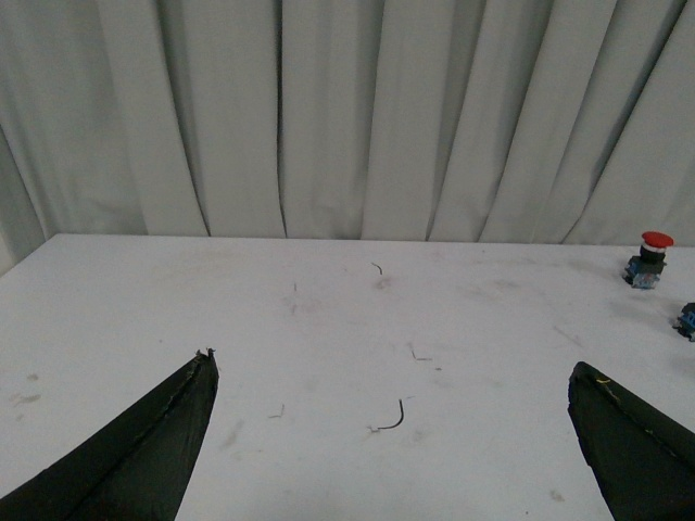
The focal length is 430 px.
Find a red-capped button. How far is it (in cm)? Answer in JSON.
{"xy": [657, 239], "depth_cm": 59.0}
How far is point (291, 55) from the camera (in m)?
0.52
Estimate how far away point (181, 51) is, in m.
0.53
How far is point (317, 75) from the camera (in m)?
0.54
